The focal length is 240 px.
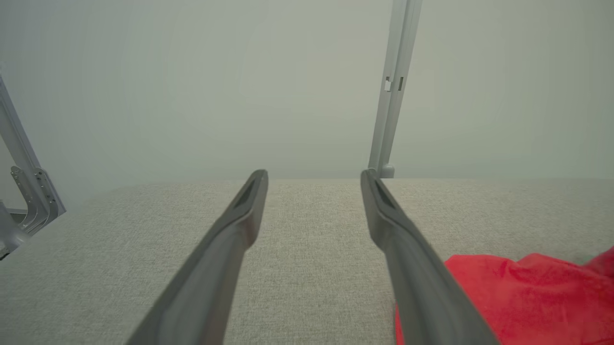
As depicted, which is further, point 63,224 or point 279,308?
point 63,224

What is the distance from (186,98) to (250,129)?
174mm

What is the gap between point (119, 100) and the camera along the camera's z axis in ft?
1.916

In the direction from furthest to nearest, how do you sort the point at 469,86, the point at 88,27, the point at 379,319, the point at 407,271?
the point at 469,86 → the point at 88,27 → the point at 379,319 → the point at 407,271

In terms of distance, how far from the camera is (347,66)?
1.918ft

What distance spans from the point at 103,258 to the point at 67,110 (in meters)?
0.600

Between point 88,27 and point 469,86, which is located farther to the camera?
point 469,86

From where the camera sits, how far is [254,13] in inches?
20.63

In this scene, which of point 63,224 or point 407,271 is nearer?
point 407,271

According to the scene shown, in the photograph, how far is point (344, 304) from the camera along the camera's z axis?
194mm

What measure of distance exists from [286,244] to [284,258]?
0.018m

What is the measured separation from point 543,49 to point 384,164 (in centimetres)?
51.5

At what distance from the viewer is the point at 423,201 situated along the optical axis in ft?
1.097

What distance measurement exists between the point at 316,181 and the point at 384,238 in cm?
31.2

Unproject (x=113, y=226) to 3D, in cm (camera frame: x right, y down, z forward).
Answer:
(-23.8, 7.8, 27.7)

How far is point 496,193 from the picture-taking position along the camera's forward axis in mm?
365

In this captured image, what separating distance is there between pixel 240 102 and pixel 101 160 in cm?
44.3

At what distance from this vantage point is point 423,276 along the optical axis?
0.062 metres

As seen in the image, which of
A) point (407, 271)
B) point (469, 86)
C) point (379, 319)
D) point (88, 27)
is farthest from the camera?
point (469, 86)

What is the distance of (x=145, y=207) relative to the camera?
31.2 cm

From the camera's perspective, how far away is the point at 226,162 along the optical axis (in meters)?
0.680

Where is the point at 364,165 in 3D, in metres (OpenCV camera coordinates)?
(0.171, 0.006, 0.710)

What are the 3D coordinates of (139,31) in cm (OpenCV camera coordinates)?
(-38.9, -30.4, 52.3)
